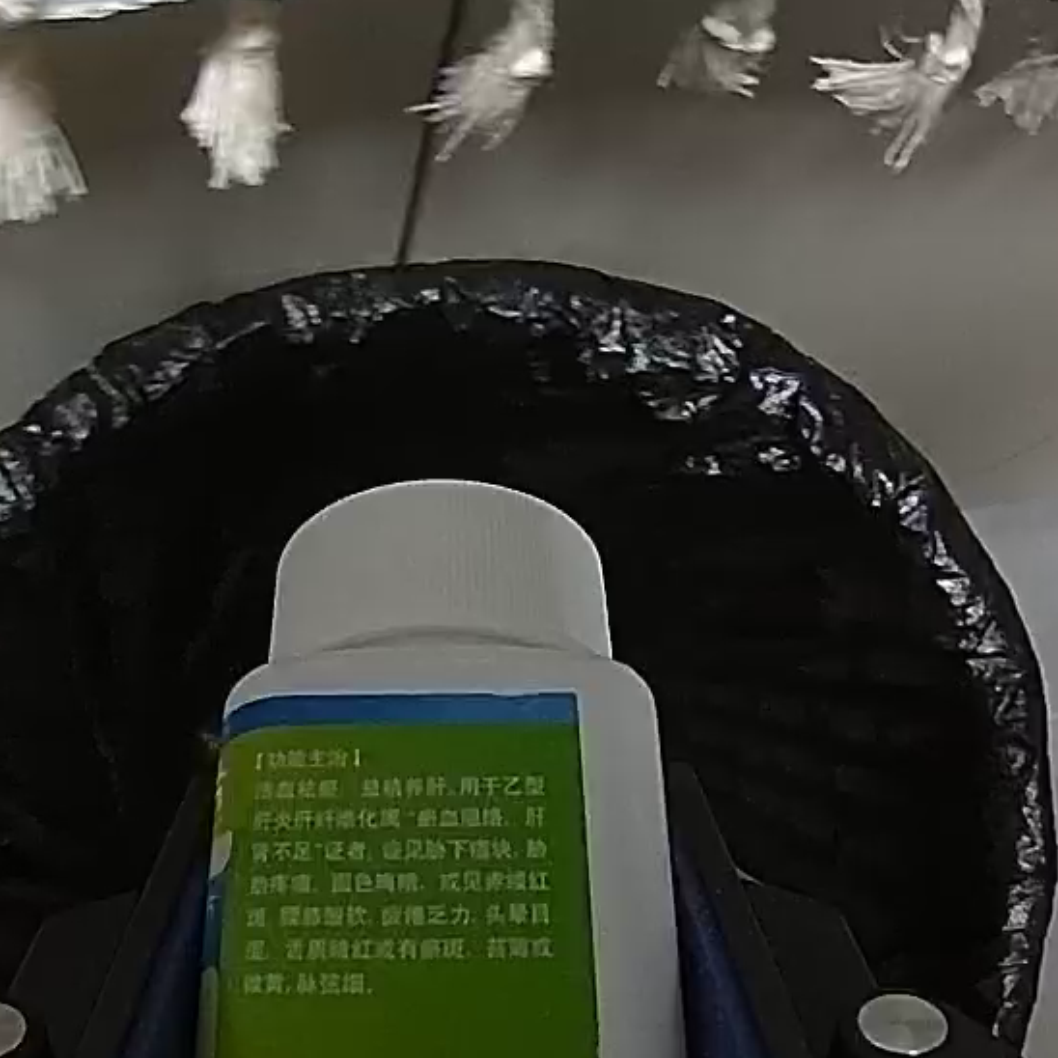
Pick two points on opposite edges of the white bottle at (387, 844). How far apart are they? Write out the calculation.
Physical size ≈ 3.8 cm
Edges: (215, 844), (667, 844)
Size in pixels = 667 − 215 = 452 px
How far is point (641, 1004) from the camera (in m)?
0.088
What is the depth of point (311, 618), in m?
0.113
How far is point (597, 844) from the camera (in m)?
0.094
